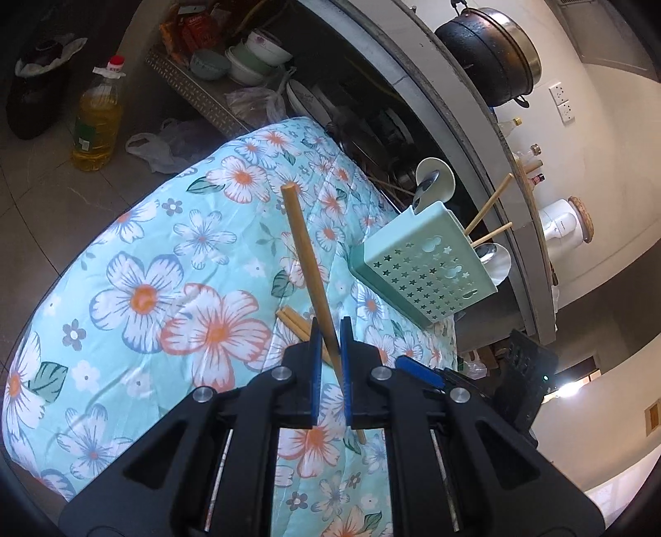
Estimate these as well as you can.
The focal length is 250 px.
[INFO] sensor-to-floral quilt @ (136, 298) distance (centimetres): 11.9
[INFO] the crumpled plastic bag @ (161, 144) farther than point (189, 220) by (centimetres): 47.6
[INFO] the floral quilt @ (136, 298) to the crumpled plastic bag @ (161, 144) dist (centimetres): 81.5
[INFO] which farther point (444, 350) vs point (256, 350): point (444, 350)
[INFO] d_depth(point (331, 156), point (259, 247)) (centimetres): 21.0
